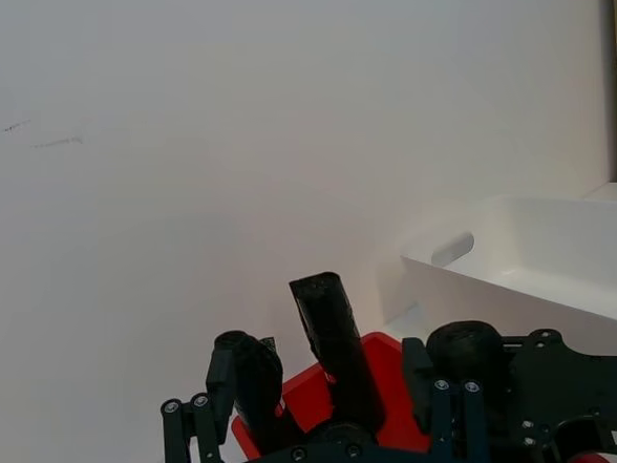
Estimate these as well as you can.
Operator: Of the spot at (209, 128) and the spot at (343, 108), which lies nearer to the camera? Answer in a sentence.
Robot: Between the spot at (209, 128) and the spot at (343, 108), the one closer to the camera is the spot at (209, 128).
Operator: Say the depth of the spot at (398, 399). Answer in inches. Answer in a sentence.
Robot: The camera sees the spot at (398, 399) at a depth of 17.1 inches.
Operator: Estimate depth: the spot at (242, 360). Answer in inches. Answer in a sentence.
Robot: The distance from the camera to the spot at (242, 360) is 12.8 inches.
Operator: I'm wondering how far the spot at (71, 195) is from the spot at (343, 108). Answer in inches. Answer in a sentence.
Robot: The spot at (343, 108) and the spot at (71, 195) are 12.2 inches apart.
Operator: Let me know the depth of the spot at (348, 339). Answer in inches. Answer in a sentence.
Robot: The spot at (348, 339) has a depth from the camera of 14.9 inches.
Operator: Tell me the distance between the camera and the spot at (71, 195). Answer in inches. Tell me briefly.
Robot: The camera depth at the spot at (71, 195) is 14.9 inches.
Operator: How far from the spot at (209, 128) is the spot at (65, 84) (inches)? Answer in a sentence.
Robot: Taking depth into account, the spot at (65, 84) and the spot at (209, 128) are 5.3 inches apart.
